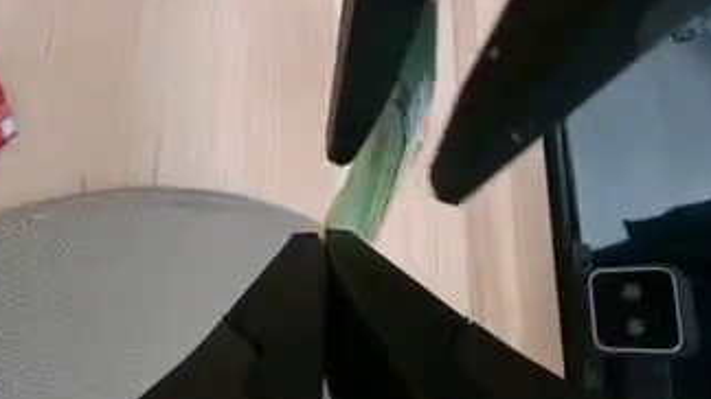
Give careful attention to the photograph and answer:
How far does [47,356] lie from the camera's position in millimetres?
180

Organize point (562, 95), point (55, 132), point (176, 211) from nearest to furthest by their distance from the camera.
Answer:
point (562, 95), point (55, 132), point (176, 211)

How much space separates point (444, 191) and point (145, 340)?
11.8 centimetres

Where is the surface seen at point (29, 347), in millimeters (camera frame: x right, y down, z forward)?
(-84, 38, 176)

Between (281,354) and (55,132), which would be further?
(55,132)

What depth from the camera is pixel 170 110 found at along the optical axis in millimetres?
222

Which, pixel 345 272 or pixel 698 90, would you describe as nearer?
pixel 345 272

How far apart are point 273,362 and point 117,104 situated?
0.163 m

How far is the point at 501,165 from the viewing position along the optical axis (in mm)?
120

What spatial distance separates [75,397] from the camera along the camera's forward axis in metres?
0.185

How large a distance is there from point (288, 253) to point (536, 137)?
47mm

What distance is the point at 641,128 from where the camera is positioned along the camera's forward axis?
2.803 m

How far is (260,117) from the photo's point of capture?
0.253 meters

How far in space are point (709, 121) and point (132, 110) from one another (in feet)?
11.932

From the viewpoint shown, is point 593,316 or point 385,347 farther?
point 593,316

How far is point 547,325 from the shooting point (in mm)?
400

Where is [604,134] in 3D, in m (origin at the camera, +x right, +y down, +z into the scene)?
(0.829, -0.227, 2.534)

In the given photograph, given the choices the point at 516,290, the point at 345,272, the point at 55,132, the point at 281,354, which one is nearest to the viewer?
the point at 281,354

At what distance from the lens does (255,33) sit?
25.9cm

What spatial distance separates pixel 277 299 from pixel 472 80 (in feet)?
0.218

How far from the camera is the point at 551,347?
1.309ft

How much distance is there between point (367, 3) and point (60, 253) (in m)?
0.124

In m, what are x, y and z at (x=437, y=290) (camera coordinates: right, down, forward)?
(0.034, 0.039, 0.325)
